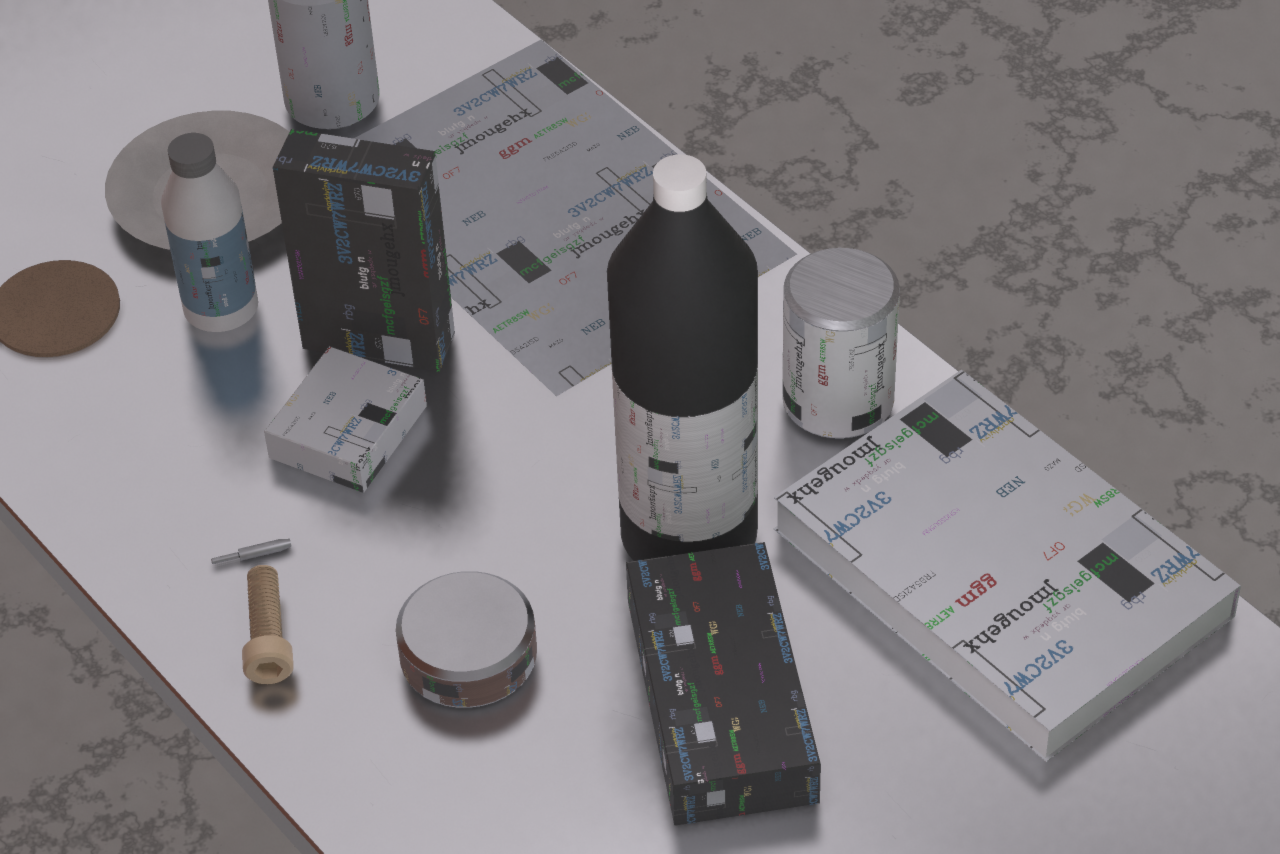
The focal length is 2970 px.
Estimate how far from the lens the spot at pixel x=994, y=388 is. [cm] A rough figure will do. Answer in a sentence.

The range from the camera to the spot at pixel x=994, y=388 is 324 cm.

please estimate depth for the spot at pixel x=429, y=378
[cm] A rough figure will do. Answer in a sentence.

The spot at pixel x=429, y=378 is at a depth of 199 cm.

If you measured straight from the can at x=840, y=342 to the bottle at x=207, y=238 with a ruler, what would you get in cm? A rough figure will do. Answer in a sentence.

A string stretched from the can at x=840, y=342 to the bottle at x=207, y=238 would measure 43 cm.

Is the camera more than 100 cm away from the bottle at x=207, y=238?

Yes.

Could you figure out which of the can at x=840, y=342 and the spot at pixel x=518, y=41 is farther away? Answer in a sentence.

Checking the can at x=840, y=342 against the spot at pixel x=518, y=41, the farther from the camera turns out to be the spot at pixel x=518, y=41.

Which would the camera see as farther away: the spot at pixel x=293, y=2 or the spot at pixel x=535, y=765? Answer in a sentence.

Between the spot at pixel x=293, y=2 and the spot at pixel x=535, y=765, the object deeper in the scene is the spot at pixel x=293, y=2.

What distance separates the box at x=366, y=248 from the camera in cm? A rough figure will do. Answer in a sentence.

The distance between the lens and the box at x=366, y=248 is 192 cm.

